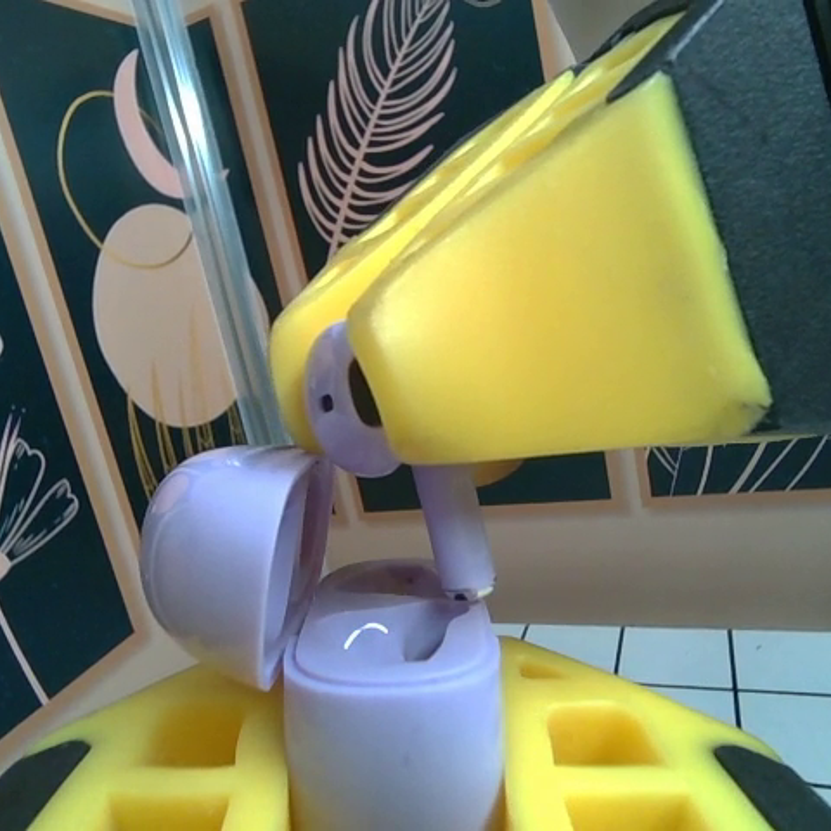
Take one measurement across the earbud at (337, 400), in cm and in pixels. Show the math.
Real size ≈ 1.5 cm
Endpoints: (315, 342), (367, 476)
Apparent size = √((367 − 315)² + (476 − 342)²) = 144 px
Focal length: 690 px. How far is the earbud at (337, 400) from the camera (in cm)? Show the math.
Distance = focal length × real size ÷ apparent size = 690 × 1.5 ÷ 144 = 7.2 cm
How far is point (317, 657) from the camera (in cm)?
6.1
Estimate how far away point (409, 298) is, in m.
0.059
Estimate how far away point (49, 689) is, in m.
0.588
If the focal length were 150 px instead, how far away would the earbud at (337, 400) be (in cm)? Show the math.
Distance = focal length × real size ÷ apparent size = 150 × 1.5 ÷ 144 = 1.6 cm
